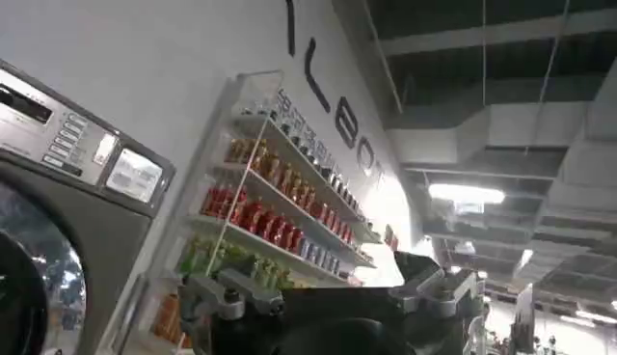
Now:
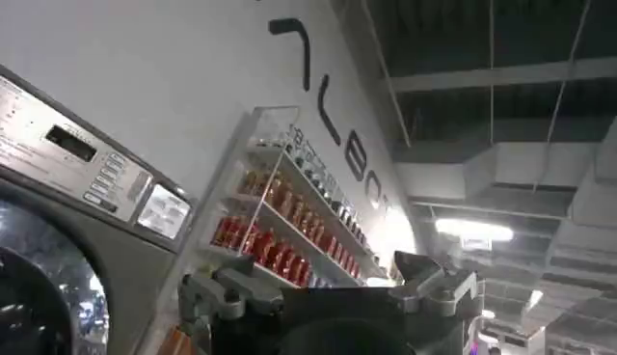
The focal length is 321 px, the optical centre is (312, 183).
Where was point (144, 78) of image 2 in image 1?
[117, 46]
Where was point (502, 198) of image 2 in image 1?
[495, 161]
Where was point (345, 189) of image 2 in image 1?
[336, 156]
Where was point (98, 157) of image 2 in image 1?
[55, 119]
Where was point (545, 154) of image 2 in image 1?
[537, 115]
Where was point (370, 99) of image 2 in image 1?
[360, 64]
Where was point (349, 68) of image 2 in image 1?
[336, 31]
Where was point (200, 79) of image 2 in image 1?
[177, 46]
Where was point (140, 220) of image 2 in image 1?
[108, 183]
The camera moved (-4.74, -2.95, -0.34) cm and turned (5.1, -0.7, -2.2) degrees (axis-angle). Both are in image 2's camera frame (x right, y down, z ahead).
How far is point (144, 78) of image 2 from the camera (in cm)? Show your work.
Same point in image 1: (117, 46)
Lens distortion: small
Corrected for the turn = (117, 46) rotated by (-5.1, 0.7, 2.2) degrees = (133, 73)
Disparity in x = 133 − 144 = -11 px
Pixels from centre = 133 − 312 = -179 px
Depth = (focal length × move right − pixels from centre × move ahead) ÷ disparity = (321 × (-4.74) − (-179) × (-0.34)) ÷ (-11) = (-1521.54 − 60.86) ÷ (-11) = -1582.4 ÷ (-11) = 143.9 cm
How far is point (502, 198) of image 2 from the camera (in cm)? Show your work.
Same point in image 1: (495, 161)
Lens distortion: small
Corrected for the turn = (495, 161) rotated by (-5.1, 0.7, 2.2) degrees = (500, 197)
Disparity in x = 500 − 502 = -2 px, too small to triangulate
Estimated depth ≈ 554.3 cm
